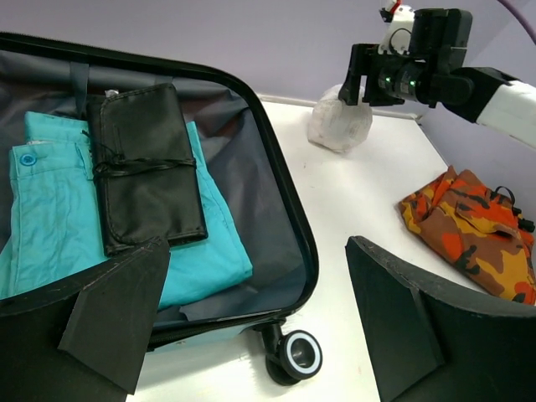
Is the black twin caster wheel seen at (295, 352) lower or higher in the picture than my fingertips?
lower
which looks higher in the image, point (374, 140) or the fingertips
point (374, 140)
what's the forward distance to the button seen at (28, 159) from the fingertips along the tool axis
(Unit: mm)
about 207 mm
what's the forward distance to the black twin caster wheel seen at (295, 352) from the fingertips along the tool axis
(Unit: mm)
about 26 mm
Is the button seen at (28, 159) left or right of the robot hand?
left
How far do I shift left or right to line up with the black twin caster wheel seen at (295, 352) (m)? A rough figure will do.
0.04 m to the right
